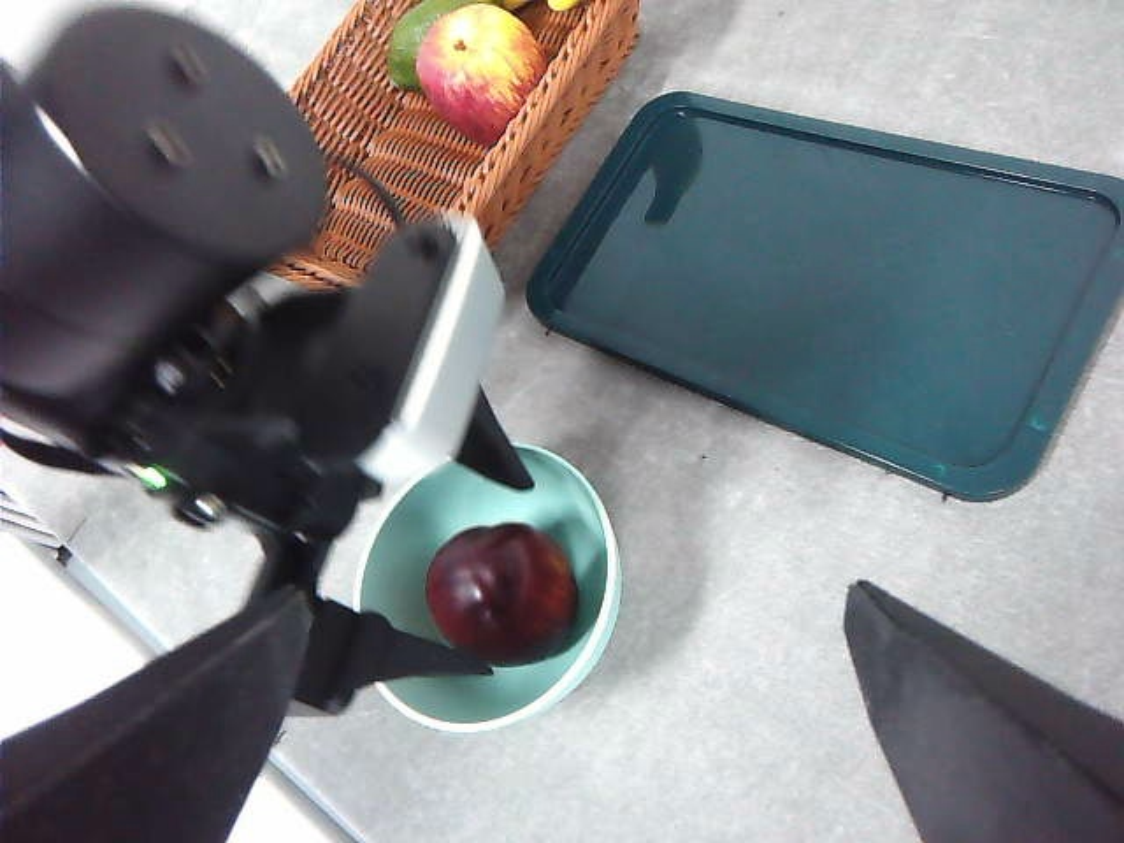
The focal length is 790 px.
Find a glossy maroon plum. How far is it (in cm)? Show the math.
Location: (501, 589)
Endpoints: (427, 594), (576, 594)
Span in pixels = 576 - 427 = 149 px
True span: about 6.3 cm
Distance = focal length * true span / span in pixels = 790 * 6.3 / 149 = 33.4 cm
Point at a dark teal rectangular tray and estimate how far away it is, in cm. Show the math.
Location: (891, 297)
Endpoints: (605, 164), (1088, 358)
Span in pixels = sqrt((1088 - 605)^2 + (358 - 164)^2) = 521 px
True span: about 26.7 cm
Distance = focal length * true span / span in pixels = 790 * 26.7 / 521 = 40.5 cm
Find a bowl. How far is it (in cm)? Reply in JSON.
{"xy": [450, 501], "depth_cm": 36.0}
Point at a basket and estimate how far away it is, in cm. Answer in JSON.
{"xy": [369, 122], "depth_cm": 54.0}
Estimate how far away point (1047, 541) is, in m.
0.308
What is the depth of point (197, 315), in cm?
17.3
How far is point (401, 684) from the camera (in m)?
0.321
